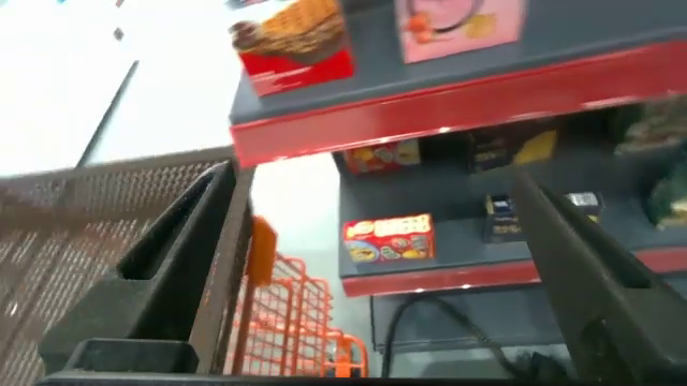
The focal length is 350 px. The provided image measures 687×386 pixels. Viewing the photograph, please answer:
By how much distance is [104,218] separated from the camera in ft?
1.632

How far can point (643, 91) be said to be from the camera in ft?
0.844

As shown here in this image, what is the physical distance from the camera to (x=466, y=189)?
698 mm

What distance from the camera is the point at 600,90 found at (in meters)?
0.261

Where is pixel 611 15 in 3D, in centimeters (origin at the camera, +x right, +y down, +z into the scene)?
(21.7, -14.6, 27.5)

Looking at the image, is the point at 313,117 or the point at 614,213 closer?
the point at 313,117

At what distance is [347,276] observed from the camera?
693 millimetres

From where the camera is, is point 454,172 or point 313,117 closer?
point 313,117

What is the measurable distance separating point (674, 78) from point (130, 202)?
580mm

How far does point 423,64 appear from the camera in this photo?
0.961 ft

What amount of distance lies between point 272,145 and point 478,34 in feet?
0.648

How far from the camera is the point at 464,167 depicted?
727mm

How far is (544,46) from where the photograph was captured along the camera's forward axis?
271 mm

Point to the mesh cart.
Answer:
(64,257)

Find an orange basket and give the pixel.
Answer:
(306,311)

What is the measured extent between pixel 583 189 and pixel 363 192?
42.1 centimetres

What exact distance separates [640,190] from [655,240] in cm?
10.0

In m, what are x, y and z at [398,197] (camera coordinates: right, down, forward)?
(0.119, 0.002, 0.725)
